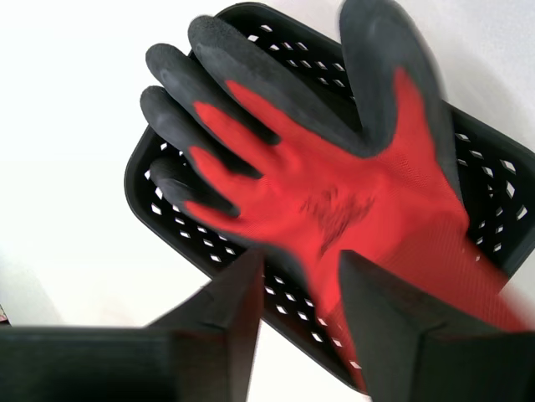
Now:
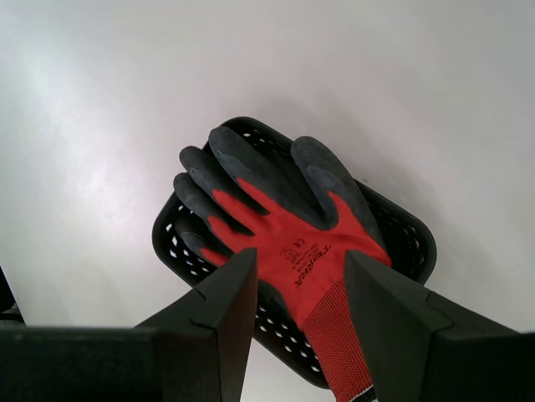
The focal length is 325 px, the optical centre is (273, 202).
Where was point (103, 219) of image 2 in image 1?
[73, 167]
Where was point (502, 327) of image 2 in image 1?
on the gripper
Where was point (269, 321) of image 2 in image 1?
[289, 297]
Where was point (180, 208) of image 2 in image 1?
[162, 147]
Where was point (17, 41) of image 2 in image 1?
out of view
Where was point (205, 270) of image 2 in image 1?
[201, 230]
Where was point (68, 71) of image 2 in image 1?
out of view
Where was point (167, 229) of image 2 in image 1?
[147, 176]
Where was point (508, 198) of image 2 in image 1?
out of view
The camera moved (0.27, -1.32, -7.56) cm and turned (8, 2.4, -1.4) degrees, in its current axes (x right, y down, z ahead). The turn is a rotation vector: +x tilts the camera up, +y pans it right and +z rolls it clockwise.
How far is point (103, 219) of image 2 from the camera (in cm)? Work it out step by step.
Same point in image 1: (73, 167)
Lens distortion: small
With the camera's turn undone = (73, 167) rotated by (-8, -2.4, 1.4) degrees = (55, 207)
Parallax in x = 55 - 103 = -48 px
Pixels from centre = 55 - 273 = -218 px
Depth = (focal length * move right - pixels from centre * move ahead) / parallax = (325 * 0.27 - (-218) * (-7.56)) / (-48) = (87.75 - 1648.08) / (-48) = -1560.33 / (-48) = 32.5 cm
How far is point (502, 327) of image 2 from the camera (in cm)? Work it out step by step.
Same point in image 1: it moves with the camera, so can't triangulate
Estimated depth ~ 5.9 cm
